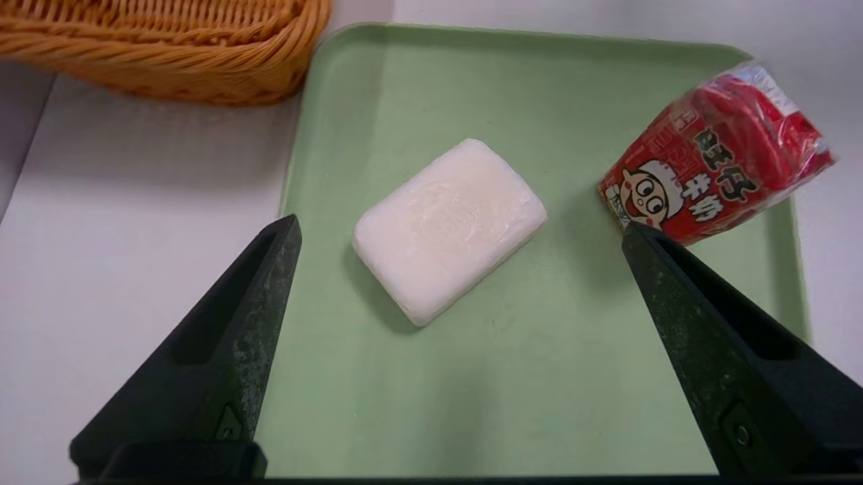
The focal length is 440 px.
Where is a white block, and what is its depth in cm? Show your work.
Position in the image: (449, 228)
Edge pixels: (380, 281), (515, 172)
Apparent size = √((515 - 380)² + (281 - 172)²) = 174 px
Real size ≈ 8.5 cm
Depth = focal length × real size / apparent size = 440 × 8.5 / 174 = 21.5 cm
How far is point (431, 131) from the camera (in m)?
0.25
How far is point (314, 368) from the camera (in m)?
0.22
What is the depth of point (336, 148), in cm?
25.2
